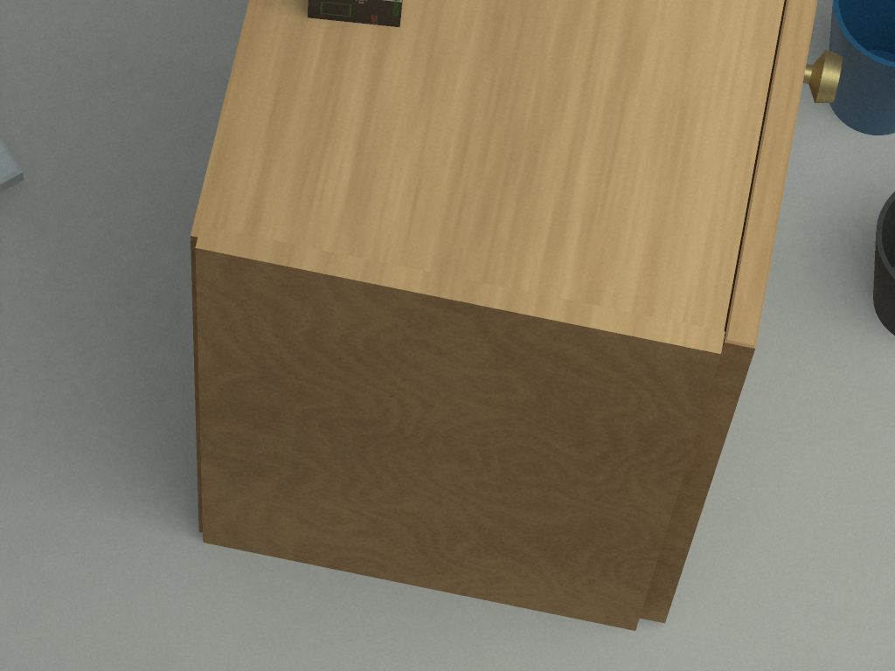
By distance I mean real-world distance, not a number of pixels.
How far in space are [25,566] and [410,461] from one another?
0.869 ft

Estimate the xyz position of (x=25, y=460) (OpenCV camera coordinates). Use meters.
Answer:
(-0.227, 0.067, 1.980)

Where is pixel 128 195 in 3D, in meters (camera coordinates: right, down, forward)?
(-0.178, -0.078, 2.045)

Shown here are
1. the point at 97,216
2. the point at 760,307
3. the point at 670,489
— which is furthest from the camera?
the point at 97,216

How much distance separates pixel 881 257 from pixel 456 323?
39.8 centimetres

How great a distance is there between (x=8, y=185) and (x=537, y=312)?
20.20 inches

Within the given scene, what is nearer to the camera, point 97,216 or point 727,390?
point 727,390

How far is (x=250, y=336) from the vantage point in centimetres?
169.8

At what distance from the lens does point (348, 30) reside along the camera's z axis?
166.7cm

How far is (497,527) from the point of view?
1.859 m

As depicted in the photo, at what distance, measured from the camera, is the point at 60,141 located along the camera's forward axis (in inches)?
80.94

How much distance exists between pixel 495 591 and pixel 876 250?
0.275 meters

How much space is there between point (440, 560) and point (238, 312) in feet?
0.954

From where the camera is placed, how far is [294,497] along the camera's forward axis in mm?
1878

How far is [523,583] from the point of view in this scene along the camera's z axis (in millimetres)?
1927

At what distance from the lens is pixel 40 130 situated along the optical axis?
81.03 inches

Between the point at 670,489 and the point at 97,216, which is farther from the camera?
the point at 97,216

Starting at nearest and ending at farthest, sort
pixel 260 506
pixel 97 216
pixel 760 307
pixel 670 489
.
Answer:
pixel 760 307 → pixel 670 489 → pixel 260 506 → pixel 97 216

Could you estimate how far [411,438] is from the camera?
1.773 metres

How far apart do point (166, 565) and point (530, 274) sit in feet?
1.355

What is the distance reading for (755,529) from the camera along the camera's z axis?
1.986 metres

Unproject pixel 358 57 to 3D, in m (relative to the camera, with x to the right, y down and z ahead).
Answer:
(-0.040, -0.126, 1.662)
